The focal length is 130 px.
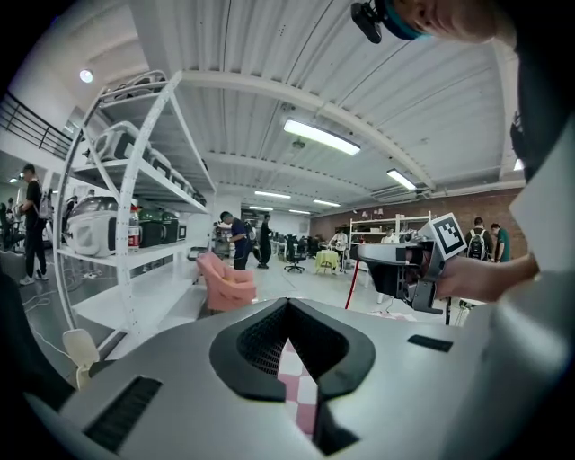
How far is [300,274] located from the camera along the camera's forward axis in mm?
4072

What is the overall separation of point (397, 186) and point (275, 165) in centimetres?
365.6

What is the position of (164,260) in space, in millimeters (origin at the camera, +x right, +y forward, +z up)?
(-2609, 2312, -617)

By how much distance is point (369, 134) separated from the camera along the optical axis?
1592mm

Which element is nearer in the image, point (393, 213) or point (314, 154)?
point (314, 154)

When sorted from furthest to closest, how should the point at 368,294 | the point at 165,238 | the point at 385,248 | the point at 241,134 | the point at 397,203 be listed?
the point at 397,203 → the point at 368,294 → the point at 241,134 → the point at 165,238 → the point at 385,248

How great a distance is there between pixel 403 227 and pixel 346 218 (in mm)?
2255

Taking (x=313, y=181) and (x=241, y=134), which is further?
(x=313, y=181)

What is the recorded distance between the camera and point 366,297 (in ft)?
7.96

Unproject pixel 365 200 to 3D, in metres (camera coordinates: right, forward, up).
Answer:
(3.100, 4.844, 1.208)

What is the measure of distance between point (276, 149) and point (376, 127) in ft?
6.47

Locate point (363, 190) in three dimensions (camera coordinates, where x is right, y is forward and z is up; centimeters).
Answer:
(261.6, 415.4, 141.1)

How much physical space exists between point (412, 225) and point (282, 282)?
4.27 meters

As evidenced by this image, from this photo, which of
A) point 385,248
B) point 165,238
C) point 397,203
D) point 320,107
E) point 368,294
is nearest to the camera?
point 385,248

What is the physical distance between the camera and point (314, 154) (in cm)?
274.3

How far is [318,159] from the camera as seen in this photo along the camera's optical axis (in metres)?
2.92

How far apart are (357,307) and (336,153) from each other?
3068mm

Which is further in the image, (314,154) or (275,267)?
(275,267)

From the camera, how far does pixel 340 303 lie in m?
2.28

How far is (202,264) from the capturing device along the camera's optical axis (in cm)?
126.8

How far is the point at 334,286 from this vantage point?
3135mm

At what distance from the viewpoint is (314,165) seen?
3230 mm

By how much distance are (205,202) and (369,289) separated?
392.1cm
